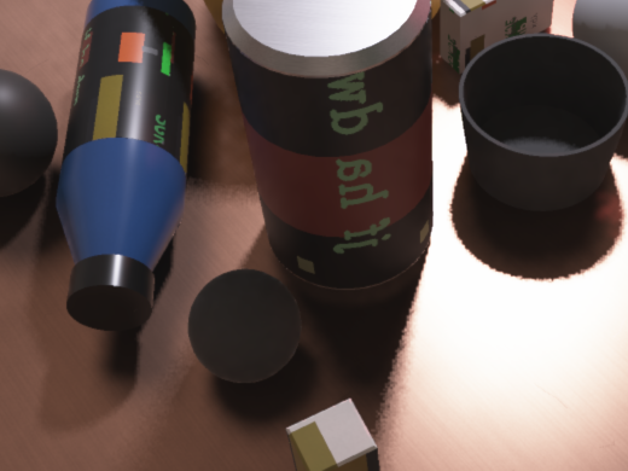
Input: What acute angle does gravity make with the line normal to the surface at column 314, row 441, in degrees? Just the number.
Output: 0
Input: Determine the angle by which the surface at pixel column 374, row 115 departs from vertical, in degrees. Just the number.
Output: 0
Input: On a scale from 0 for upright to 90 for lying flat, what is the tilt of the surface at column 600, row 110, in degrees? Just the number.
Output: 7
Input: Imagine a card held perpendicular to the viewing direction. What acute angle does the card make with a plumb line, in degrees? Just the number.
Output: 53
